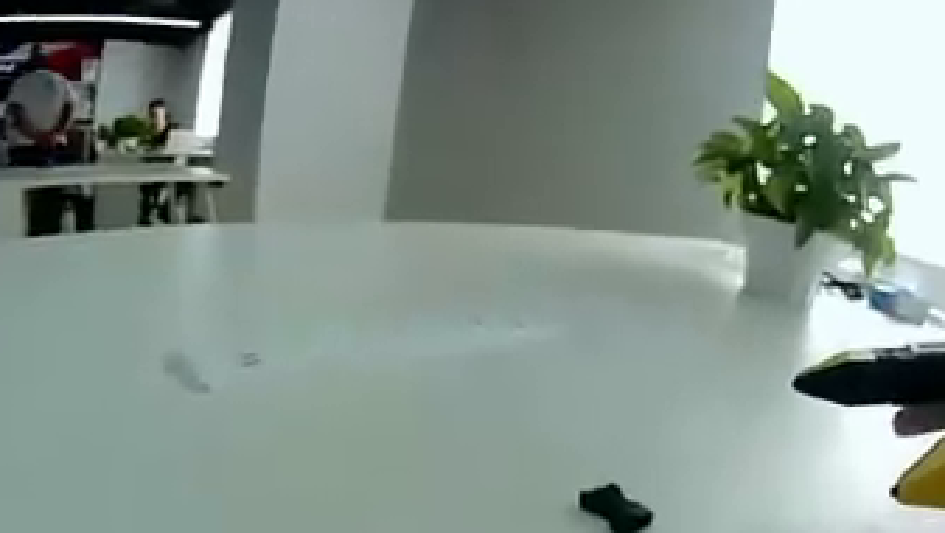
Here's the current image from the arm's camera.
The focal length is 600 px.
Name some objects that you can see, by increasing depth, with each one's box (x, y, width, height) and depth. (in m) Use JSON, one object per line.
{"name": "green potted plant", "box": [695, 73, 216, 233], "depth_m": 0.760}
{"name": "green potted plant", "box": [109, 115, 42, 36], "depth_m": 4.038}

